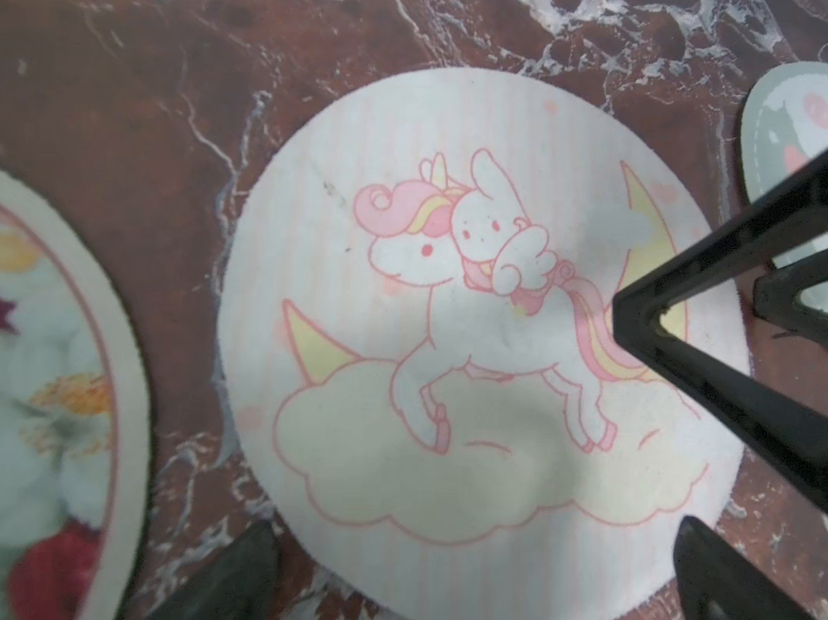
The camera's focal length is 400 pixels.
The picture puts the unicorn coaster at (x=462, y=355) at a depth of 12.5 centimeters.
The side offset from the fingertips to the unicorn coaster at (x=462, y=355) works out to 0.4 centimeters left.
